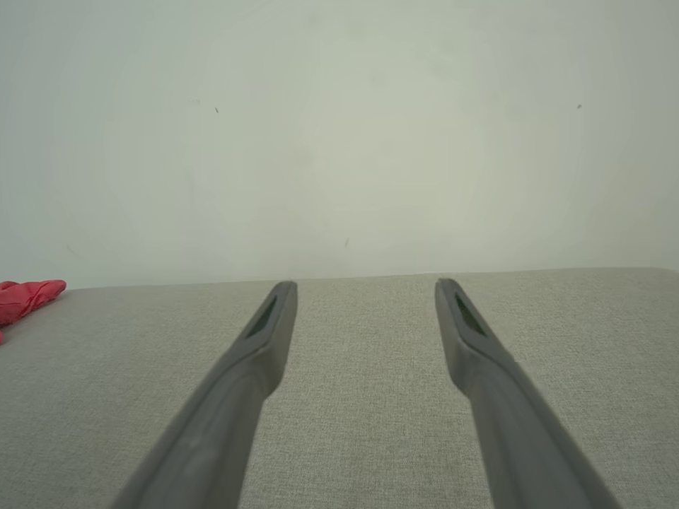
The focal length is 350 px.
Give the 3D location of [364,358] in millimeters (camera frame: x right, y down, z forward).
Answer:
(22, 94, 305)

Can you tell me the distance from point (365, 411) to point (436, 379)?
64 mm

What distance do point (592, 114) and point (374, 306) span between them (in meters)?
0.450

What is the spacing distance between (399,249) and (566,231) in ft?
0.945

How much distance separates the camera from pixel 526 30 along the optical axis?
483mm

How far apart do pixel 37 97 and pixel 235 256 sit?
0.439 metres

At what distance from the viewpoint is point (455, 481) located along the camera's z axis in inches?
7.57

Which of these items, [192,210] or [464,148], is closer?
[464,148]

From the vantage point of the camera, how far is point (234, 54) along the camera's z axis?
578mm

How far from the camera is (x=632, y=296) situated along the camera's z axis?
347mm

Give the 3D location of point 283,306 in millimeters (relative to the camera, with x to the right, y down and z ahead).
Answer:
(-16, 15, 100)

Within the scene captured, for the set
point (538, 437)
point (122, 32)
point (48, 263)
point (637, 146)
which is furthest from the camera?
point (48, 263)

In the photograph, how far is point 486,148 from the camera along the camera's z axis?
1.779 feet

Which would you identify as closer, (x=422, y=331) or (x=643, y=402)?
(x=643, y=402)

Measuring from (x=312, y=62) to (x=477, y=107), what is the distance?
262 mm

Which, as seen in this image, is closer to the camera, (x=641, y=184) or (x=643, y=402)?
(x=643, y=402)

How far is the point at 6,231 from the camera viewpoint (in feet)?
2.578

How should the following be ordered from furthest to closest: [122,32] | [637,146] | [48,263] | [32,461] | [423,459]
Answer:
1. [48,263]
2. [122,32]
3. [637,146]
4. [32,461]
5. [423,459]

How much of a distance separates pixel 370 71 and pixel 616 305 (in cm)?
46.3

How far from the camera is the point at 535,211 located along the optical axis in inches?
21.87

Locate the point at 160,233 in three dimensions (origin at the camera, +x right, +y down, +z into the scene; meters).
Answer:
(-0.344, -0.039, 0.713)

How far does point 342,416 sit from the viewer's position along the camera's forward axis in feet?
0.819

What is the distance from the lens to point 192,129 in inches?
24.86
